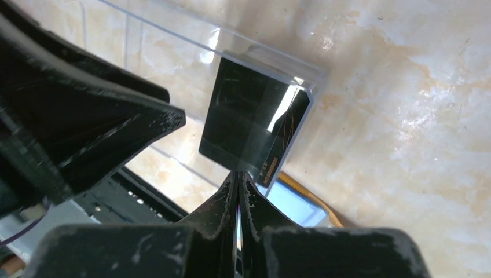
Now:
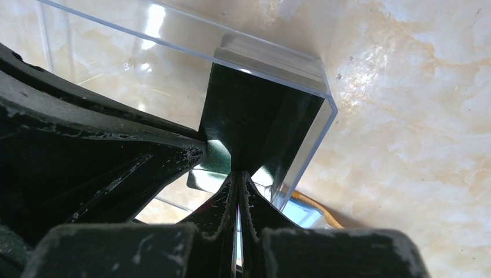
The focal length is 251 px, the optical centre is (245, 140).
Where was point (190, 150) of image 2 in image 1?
moved
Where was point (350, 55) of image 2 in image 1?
[355, 71]
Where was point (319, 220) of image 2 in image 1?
[323, 220]
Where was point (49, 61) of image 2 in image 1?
[128, 61]
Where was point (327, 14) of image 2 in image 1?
[337, 37]
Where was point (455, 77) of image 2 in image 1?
[450, 96]
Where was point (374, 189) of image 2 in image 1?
[377, 196]
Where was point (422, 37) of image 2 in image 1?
[418, 60]
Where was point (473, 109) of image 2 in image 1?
[469, 127]
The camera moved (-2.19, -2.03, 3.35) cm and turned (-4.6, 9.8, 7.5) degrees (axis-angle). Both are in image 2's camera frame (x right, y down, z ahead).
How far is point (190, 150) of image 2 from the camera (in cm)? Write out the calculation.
Same point in image 1: it moved, so can't triangulate
Estimated depth ≈ 12.1 cm
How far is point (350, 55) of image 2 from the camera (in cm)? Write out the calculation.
Same point in image 1: (355, 71)
Lens distortion: small
With the camera's turn undone = (355, 71) rotated by (4.6, -9.8, -7.5) degrees = (299, 42)
Parallax in x = 299 - 350 = -51 px
Pixels from centre = 299 - 245 = 54 px
Depth = (focal length · move right - pixels from centre · move ahead) / parallax = (251 · (-2.19) - 54 · 3.35) / (-51) = (-549.69 - 180.9) / (-51) = -730.59 / (-51) = 14.3 cm
